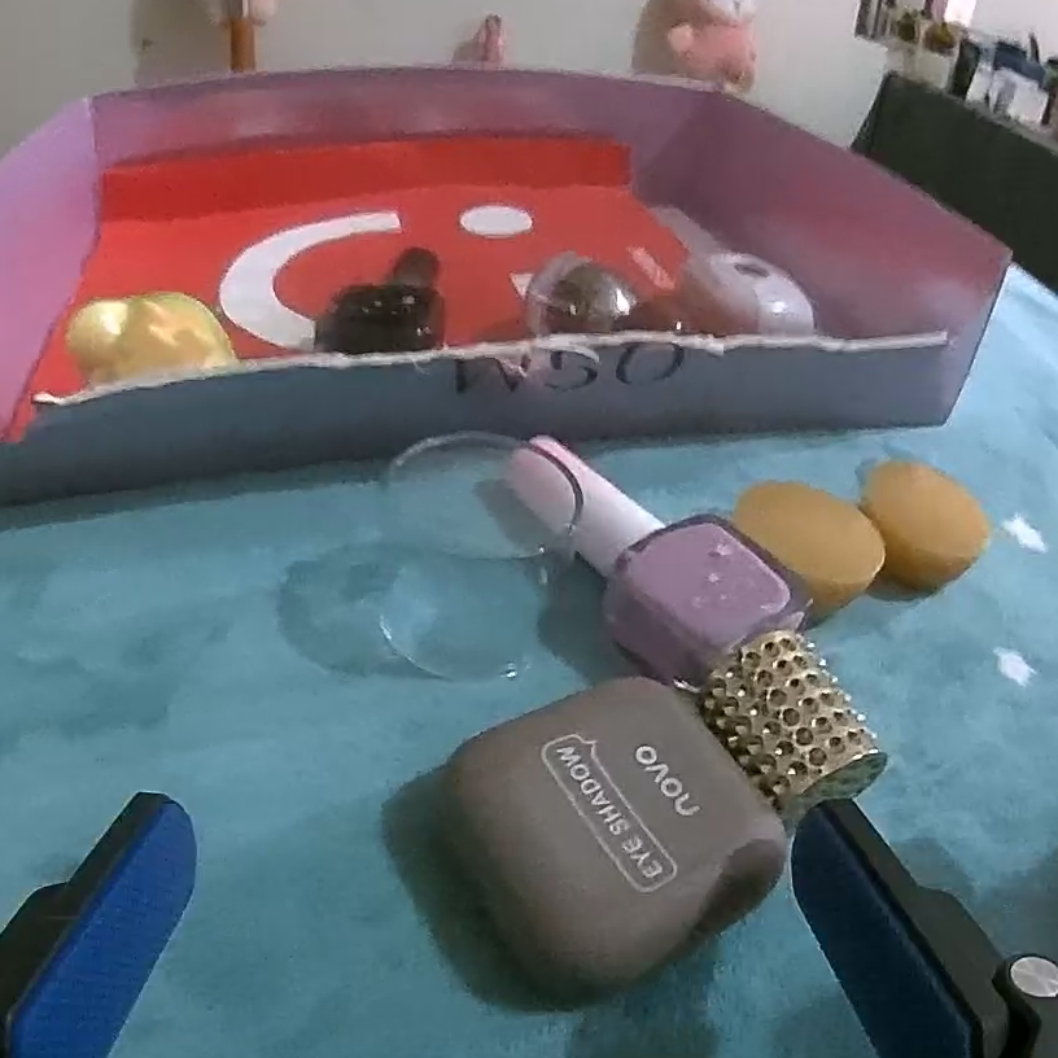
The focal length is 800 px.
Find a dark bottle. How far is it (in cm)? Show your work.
Pixel: (387, 301)
Edge pixels: (331, 304), (443, 298)
Apparent size = sqrt((443 - 331)^2 + (304 - 298)^2) = 112 px
True size ≈ 3.3 cm
Depth = focal length * true size / apparent size = 800 * 3.3 / 112 = 23.6 cm
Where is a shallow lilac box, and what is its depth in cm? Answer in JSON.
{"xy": [834, 187], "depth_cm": 28.1}
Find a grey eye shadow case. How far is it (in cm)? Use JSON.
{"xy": [611, 842], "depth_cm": 11.6}
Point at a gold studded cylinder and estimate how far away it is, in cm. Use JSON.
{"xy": [788, 725], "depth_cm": 13.3}
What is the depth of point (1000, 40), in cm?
106.9
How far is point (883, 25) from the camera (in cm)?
110.7
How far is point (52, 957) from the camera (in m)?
0.070
